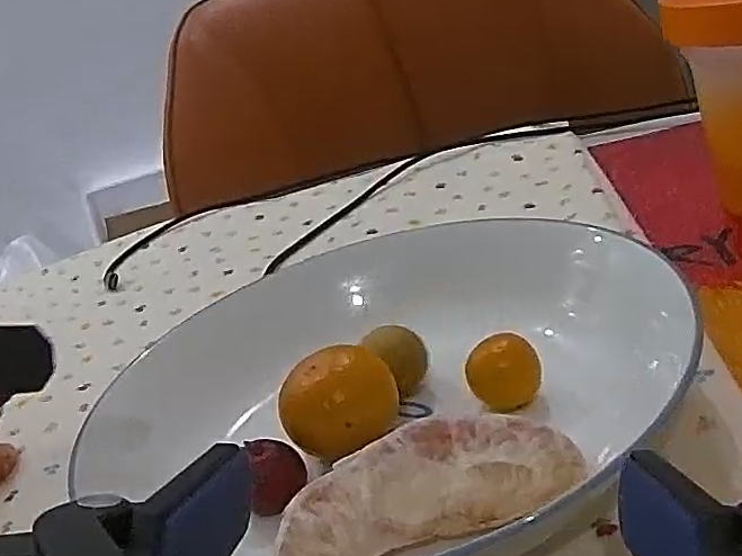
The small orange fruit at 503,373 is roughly 1 in across.
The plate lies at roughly 11 in from the camera.
